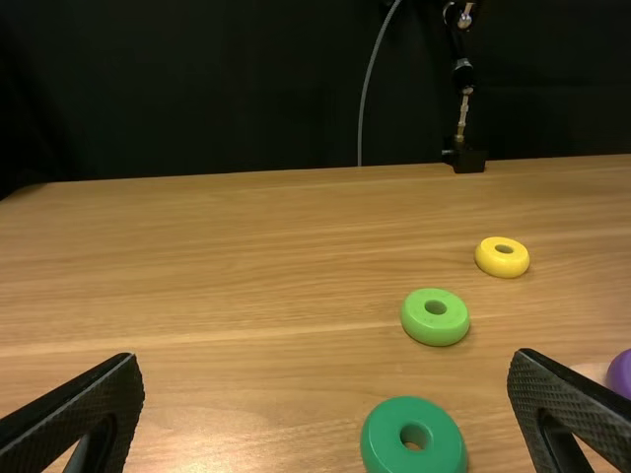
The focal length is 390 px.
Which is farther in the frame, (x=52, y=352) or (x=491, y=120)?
(x=491, y=120)

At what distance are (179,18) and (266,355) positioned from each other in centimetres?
52.8

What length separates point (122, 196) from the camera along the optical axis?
542 mm

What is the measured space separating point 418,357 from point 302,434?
10.1cm

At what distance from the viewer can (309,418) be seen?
24.2 centimetres

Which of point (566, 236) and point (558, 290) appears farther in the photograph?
point (566, 236)

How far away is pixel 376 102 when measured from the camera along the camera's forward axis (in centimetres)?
65.4

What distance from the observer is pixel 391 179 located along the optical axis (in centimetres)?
56.8

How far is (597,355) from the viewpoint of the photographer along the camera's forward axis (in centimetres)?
27.9

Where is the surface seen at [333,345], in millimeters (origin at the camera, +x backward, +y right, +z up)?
(-295, 11, -85)

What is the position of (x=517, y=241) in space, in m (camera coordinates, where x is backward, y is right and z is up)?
(-0.377, 0.195, -0.007)

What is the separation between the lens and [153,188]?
0.56 m

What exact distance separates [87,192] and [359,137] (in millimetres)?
439

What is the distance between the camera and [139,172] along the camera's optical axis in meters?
0.68

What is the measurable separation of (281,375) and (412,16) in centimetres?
57.3

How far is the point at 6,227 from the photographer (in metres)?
0.47

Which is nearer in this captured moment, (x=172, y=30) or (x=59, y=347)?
(x=59, y=347)

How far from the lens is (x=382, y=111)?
0.66 meters

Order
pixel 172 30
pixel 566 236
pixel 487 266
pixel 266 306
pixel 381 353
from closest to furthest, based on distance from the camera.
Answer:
pixel 381 353, pixel 266 306, pixel 487 266, pixel 566 236, pixel 172 30

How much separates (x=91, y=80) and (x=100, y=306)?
1.432 feet

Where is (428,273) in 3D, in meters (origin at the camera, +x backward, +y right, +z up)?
(-0.371, 0.105, -0.037)

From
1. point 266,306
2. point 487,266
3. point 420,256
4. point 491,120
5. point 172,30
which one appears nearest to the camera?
point 266,306

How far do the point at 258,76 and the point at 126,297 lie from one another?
0.42 metres
